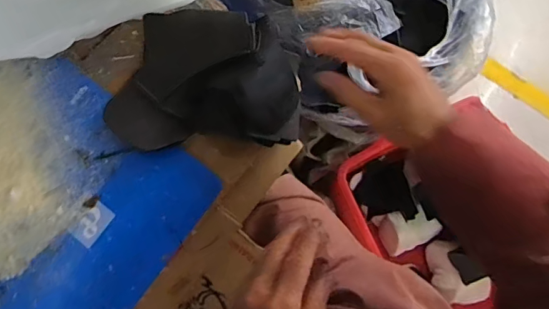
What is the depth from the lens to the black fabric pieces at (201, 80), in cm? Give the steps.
Opposite edges: (105, 106), (299, 106)
True span across the view ≈ 22.3 cm
Span in pixels = 299 - 105 = 194 px
Focal length ≈ 440 px
Depth = focal length · true span / span in pixels = 440 · 22.3 / 194 = 50.6 cm
